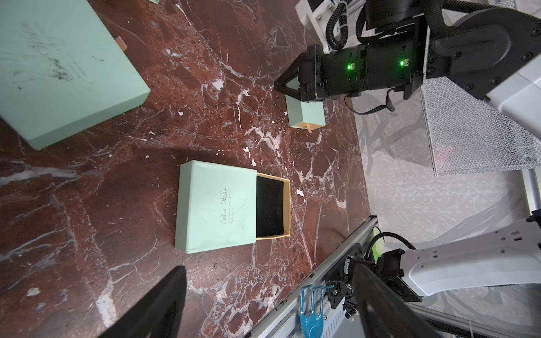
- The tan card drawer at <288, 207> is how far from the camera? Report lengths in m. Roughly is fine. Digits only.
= 0.32
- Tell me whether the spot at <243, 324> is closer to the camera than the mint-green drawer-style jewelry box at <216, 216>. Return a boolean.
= false
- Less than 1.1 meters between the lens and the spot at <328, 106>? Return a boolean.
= true
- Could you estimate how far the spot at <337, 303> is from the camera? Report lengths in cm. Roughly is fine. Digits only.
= 42
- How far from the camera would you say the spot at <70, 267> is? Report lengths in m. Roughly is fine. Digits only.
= 0.16
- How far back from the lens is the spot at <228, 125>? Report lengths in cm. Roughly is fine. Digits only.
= 29
